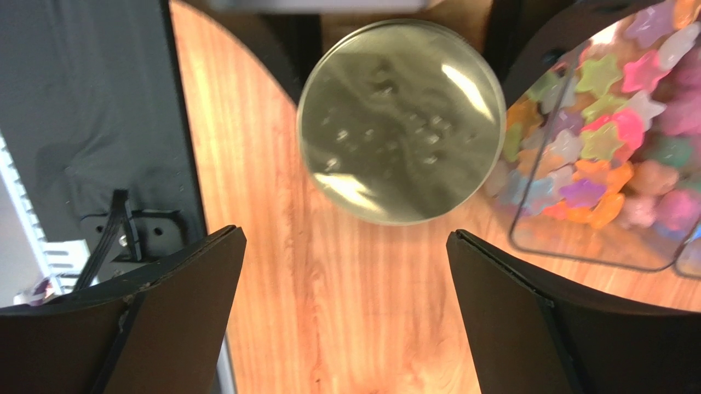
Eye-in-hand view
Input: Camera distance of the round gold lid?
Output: 5.4 inches or so.
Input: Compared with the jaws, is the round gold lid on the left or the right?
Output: Right, judging by the image.
